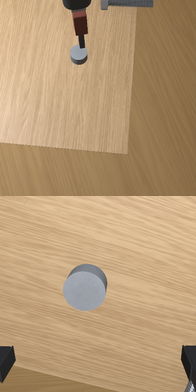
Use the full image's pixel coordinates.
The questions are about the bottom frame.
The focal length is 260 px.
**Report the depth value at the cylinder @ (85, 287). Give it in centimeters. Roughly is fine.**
about 22 centimeters

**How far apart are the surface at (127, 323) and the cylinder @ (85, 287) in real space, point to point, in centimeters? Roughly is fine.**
about 6 centimeters

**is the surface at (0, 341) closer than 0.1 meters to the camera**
no

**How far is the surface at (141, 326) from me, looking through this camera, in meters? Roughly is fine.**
about 0.25 meters

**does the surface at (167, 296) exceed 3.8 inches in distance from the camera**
yes

